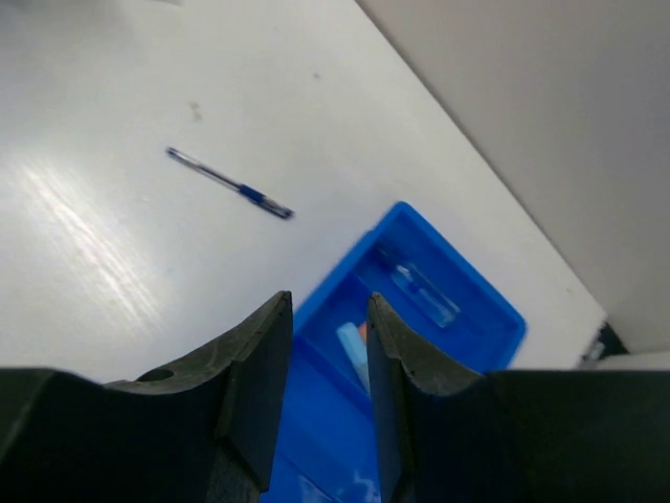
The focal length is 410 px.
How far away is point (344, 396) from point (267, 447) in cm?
33.4

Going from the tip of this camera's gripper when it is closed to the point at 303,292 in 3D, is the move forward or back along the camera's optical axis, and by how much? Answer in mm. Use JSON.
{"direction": "forward", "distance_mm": 302}

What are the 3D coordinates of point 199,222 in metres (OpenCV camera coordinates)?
(-0.153, -0.027, 0.434)

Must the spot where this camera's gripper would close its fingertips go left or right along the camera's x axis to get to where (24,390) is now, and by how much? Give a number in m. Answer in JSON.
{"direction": "left", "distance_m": 0.021}

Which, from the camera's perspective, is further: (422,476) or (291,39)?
(291,39)

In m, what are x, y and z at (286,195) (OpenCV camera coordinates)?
(-0.067, -0.061, 0.478)

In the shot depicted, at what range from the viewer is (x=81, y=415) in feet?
0.129

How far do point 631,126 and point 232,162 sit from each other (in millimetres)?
439

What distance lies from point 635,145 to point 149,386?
53.6 cm

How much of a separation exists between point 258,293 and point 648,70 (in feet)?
1.480

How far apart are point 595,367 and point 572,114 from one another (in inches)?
15.01

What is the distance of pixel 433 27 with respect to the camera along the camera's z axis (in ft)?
1.788

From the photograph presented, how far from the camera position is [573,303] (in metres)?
0.585

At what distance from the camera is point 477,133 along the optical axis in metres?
0.593

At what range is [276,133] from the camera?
497mm

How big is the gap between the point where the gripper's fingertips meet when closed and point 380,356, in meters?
0.051

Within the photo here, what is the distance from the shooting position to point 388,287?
1.580 feet

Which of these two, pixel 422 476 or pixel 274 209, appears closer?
pixel 422 476

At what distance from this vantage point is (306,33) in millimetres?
558

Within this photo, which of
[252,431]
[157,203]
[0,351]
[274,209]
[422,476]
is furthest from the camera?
[274,209]

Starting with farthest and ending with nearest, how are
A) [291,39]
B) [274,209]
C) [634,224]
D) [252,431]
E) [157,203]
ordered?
[291,39] → [634,224] → [274,209] → [157,203] → [252,431]

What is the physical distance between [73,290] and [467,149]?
0.518 m

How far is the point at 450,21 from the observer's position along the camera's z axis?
521mm

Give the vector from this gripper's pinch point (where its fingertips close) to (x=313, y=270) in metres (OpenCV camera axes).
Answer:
(-0.029, 0.006, 0.314)

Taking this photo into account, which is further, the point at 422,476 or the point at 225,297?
the point at 225,297

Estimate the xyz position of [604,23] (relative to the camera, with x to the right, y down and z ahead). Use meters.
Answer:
(0.260, -0.224, 0.405)

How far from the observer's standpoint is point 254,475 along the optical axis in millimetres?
96
